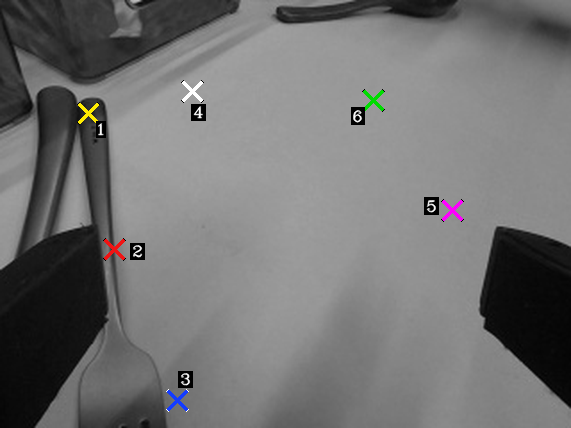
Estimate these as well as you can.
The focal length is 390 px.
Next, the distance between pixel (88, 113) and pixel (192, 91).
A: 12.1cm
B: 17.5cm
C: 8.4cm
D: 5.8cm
D

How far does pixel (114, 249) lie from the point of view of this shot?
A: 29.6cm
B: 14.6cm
B

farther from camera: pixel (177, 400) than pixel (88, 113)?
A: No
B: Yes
A

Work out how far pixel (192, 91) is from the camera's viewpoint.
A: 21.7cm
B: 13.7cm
A

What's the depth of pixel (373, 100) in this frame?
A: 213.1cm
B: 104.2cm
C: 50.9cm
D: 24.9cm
D

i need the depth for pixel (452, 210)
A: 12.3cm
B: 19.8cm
B

